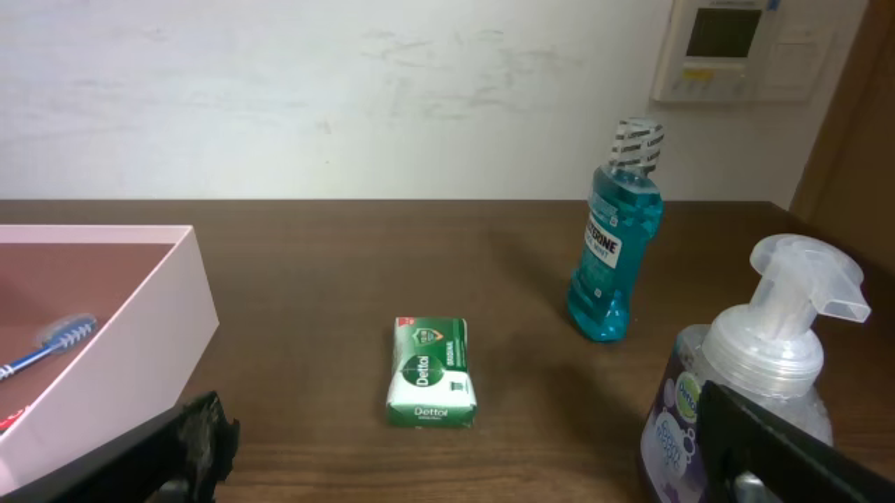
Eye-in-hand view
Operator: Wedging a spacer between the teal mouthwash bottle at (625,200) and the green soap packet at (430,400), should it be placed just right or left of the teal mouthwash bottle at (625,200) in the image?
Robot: Left
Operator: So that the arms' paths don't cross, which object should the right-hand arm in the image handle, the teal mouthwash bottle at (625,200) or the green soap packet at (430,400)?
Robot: The teal mouthwash bottle
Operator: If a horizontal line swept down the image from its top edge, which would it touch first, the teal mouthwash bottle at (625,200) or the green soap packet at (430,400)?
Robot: The teal mouthwash bottle
